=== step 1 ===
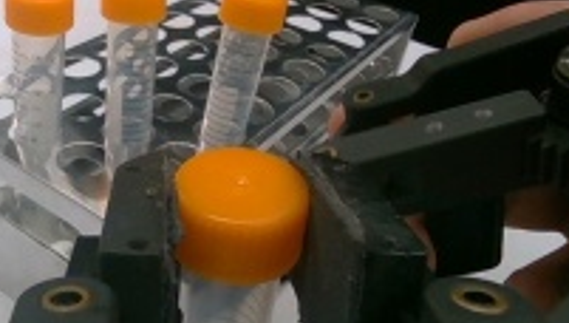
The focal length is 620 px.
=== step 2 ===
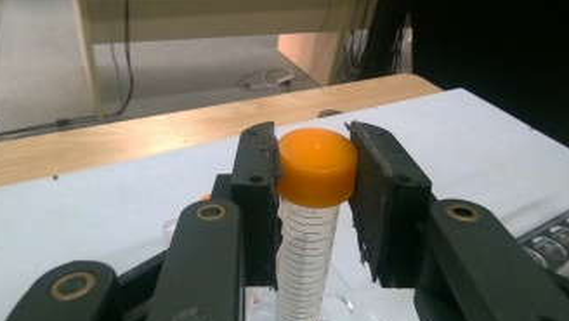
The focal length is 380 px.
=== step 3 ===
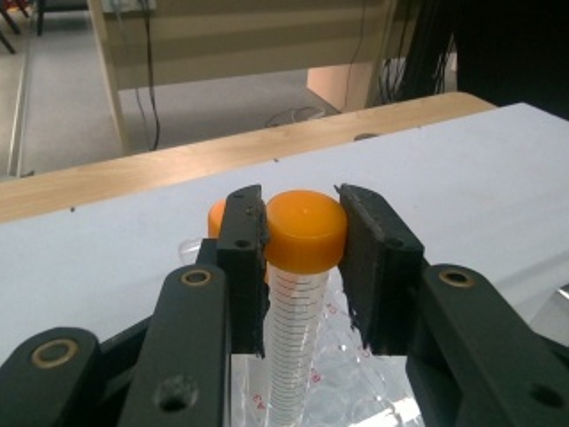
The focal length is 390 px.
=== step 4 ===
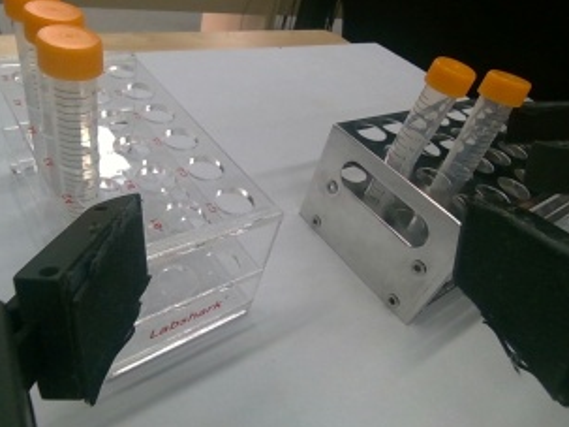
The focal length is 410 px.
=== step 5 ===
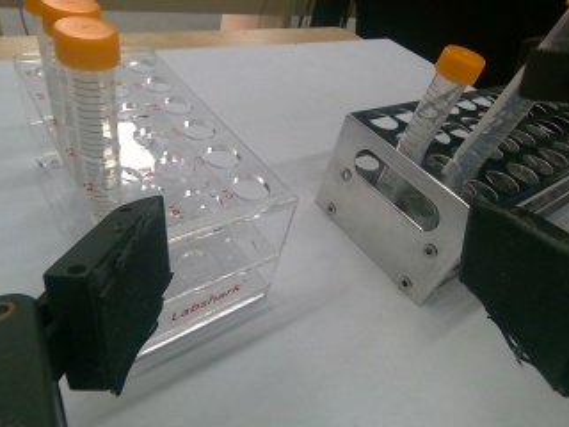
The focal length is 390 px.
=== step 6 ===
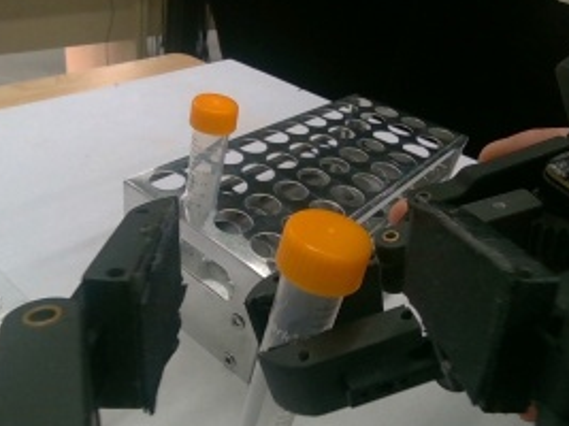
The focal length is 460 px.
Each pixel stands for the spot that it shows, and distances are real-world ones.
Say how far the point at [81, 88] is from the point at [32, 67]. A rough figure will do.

approx. 192 cm

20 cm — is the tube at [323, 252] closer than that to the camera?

yes

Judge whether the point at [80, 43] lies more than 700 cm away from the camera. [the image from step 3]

no

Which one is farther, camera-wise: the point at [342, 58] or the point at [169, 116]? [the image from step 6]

the point at [342, 58]

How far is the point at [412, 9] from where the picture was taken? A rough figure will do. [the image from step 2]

approx. 147 cm

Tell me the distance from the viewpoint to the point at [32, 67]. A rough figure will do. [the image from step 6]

approx. 212 cm

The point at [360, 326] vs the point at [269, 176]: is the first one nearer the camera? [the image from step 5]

no

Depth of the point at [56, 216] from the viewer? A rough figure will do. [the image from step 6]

approx. 31 cm

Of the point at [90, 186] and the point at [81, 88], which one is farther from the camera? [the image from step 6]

the point at [81, 88]

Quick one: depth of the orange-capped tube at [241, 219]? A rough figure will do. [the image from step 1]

approx. 9 cm

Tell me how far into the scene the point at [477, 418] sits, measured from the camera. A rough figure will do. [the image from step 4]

approx. 21 cm

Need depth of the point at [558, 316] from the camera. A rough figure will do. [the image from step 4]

approx. 7 cm

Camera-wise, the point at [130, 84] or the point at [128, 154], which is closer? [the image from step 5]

the point at [128, 154]

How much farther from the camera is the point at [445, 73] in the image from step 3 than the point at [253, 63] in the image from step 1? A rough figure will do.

127 cm

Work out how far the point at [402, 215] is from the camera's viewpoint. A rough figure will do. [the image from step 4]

approx. 23 cm

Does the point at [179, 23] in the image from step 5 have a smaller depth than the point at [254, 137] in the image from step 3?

no

